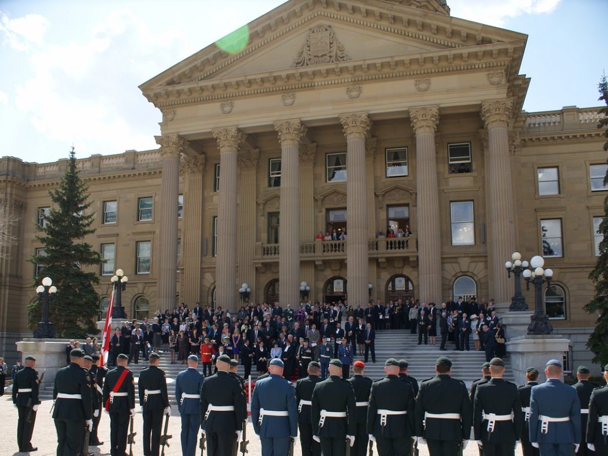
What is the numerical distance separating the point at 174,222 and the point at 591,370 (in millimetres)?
24113

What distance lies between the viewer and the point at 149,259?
48081 mm

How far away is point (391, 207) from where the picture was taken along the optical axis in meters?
37.8

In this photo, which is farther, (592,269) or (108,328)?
(592,269)

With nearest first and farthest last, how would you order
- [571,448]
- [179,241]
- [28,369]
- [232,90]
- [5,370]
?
[571,448], [28,369], [5,370], [232,90], [179,241]

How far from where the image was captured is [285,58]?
119 feet

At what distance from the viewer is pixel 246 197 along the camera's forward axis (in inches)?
1564

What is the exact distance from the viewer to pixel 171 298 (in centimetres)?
3543

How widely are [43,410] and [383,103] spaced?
21.9 metres

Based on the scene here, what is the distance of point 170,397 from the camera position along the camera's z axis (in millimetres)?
23256

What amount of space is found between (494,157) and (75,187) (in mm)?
25785

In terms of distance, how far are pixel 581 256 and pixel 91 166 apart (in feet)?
120

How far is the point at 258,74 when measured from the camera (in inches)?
1395

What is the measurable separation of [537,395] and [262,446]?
4237mm

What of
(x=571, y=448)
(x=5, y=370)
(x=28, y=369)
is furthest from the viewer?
(x=5, y=370)

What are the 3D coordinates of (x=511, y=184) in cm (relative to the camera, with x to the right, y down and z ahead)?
(1073, -225, 3326)

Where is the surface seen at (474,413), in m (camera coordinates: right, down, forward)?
(2.47, 2.68, 9.33)

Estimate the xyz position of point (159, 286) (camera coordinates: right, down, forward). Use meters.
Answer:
(-7.89, 3.19, 35.63)

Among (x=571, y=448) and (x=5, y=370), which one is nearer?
(x=571, y=448)

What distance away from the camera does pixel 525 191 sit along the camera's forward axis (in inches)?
1522

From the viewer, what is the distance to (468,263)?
3554 cm

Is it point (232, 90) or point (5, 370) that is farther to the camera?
point (232, 90)

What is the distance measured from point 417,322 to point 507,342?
218 inches
